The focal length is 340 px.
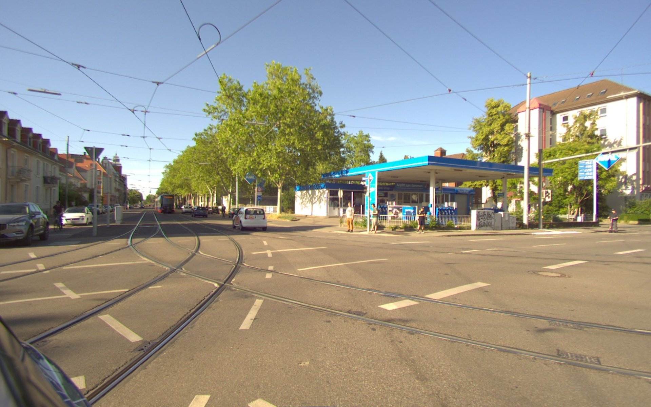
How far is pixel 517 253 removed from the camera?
36.2 ft

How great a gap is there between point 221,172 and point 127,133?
39.5m

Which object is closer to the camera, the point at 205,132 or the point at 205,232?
the point at 205,232

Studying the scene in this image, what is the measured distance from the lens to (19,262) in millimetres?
8076

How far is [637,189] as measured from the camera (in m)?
46.6

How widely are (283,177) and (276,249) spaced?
1062 inches

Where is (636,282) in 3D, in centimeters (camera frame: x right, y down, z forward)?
(614, 151, 658)

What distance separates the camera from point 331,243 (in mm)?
13378

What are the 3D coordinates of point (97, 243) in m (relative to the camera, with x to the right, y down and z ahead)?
(-8.18, 1.47, 12.39)

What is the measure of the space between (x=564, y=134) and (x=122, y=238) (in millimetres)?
64256

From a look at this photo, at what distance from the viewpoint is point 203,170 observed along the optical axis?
5342cm

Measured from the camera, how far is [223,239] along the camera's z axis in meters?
14.1

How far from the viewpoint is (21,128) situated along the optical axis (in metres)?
37.7

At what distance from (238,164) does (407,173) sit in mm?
19074

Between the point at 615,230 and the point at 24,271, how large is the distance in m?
35.5

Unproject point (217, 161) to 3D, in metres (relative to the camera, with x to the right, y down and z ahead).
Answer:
(-16.78, -6.50, 55.11)

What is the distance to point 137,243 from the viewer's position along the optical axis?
42.3 feet

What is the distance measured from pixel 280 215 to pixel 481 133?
3917 centimetres

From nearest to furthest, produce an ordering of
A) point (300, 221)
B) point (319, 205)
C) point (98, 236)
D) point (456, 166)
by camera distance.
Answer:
1. point (98, 236)
2. point (456, 166)
3. point (300, 221)
4. point (319, 205)

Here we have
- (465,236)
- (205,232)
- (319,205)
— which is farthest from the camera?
(319,205)

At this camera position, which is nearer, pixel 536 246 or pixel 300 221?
pixel 536 246

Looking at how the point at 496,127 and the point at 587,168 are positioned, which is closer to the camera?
the point at 587,168

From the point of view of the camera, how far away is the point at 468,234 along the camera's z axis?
67.4ft
